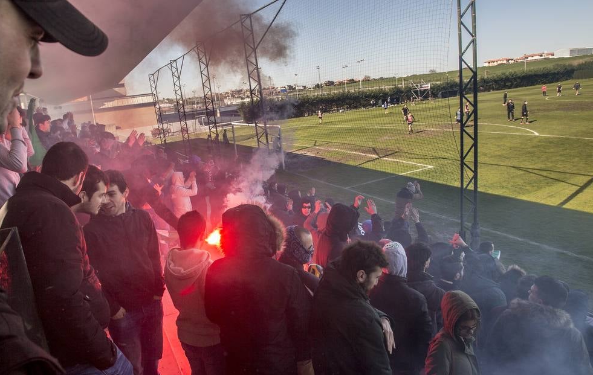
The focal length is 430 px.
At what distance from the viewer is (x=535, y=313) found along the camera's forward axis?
3009 millimetres

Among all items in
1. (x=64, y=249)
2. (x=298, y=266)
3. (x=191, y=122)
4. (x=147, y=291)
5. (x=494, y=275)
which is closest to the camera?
(x=64, y=249)

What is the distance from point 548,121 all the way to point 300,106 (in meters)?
18.4

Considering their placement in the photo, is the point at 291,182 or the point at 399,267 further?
the point at 291,182

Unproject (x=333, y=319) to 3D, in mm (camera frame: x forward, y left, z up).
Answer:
(2373, -193, -713)

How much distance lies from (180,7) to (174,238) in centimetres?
311

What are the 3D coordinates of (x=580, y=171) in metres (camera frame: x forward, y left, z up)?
(16.13, -9.80, 0.55)

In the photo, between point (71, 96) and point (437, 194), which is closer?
point (437, 194)

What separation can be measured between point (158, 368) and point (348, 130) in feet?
92.4

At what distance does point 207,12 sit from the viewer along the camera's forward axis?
36.3 feet

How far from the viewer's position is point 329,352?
2.41 metres

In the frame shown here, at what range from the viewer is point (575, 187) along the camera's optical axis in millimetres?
14241

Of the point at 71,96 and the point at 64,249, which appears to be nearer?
the point at 64,249

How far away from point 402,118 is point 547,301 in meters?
28.6

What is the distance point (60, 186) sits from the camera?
2045 mm

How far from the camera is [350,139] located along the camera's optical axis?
27.3 m

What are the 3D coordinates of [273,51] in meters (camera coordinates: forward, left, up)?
(15.14, 0.83, 4.79)

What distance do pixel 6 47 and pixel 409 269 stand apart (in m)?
3.33

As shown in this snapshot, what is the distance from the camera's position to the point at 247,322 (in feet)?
7.52

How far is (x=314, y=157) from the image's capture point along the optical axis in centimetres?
2186

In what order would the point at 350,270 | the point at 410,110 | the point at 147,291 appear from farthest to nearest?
the point at 410,110
the point at 147,291
the point at 350,270

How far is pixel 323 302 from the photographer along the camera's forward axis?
2.44 m

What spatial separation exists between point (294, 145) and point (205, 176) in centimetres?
1824
